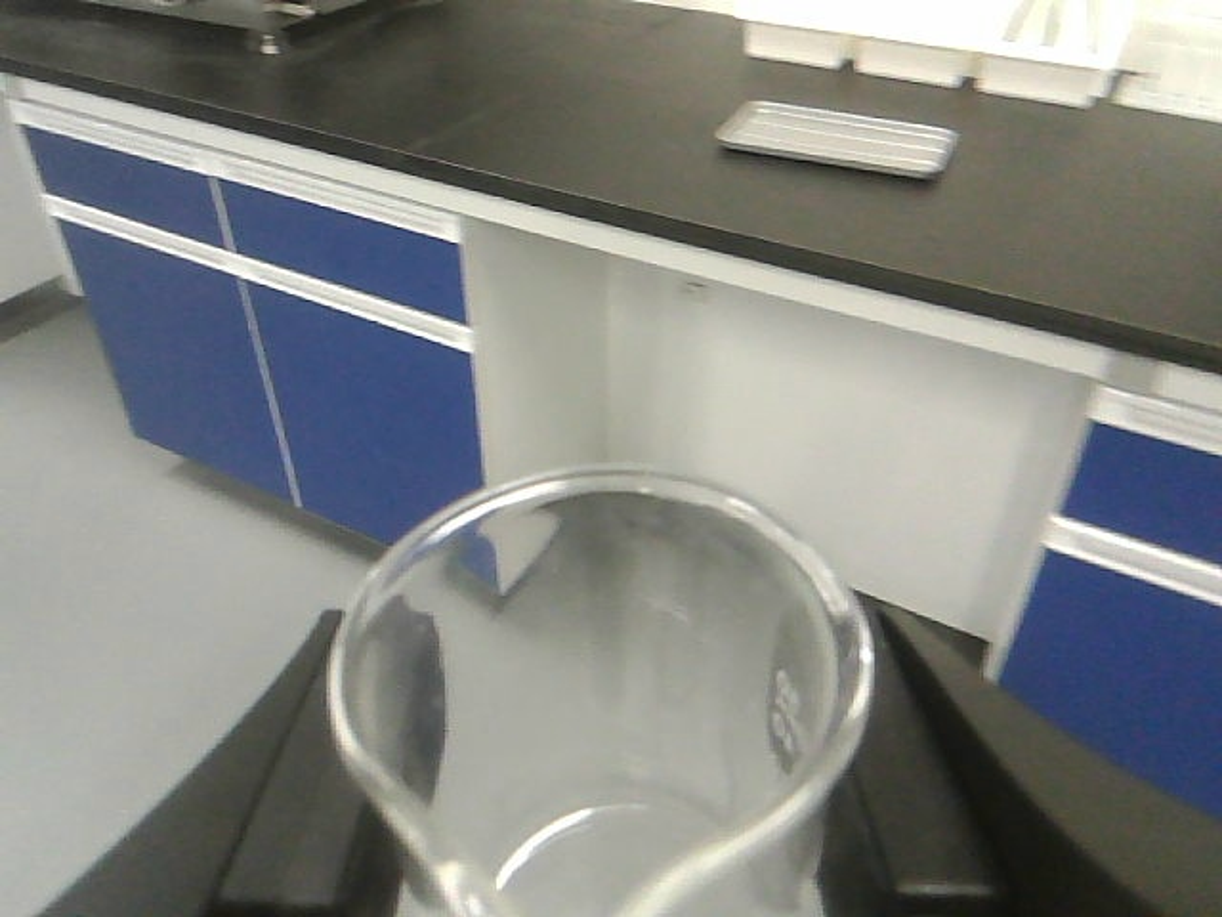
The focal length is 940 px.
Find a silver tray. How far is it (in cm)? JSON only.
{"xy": [816, 134], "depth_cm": 104.8}
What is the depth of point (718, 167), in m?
0.98
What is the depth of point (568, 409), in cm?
143.1
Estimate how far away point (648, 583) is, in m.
0.13
